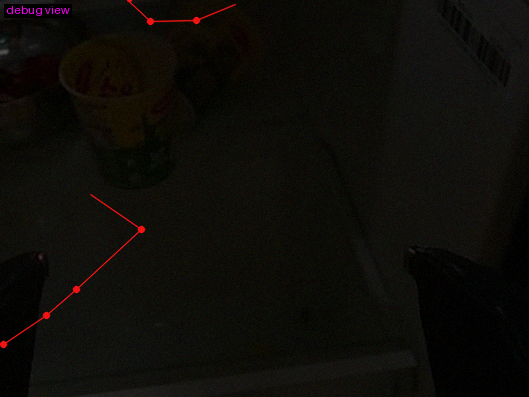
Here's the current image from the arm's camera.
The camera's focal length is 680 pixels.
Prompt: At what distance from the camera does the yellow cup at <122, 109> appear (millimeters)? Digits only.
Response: 457

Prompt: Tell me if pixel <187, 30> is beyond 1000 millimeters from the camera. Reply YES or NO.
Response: NO

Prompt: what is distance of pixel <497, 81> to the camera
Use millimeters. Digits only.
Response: 283

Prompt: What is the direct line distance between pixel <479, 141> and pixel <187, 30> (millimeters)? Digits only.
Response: 323

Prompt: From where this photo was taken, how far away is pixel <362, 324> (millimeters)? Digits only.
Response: 488

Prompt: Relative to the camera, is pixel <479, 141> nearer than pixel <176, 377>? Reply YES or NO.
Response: YES

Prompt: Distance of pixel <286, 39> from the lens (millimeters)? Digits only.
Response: 610

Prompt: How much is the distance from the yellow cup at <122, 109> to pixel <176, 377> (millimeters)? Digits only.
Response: 181

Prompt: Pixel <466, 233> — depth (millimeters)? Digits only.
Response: 339

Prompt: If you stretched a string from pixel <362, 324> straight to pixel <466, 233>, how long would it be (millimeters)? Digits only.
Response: 168

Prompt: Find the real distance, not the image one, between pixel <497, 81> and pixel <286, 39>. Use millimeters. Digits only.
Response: 349

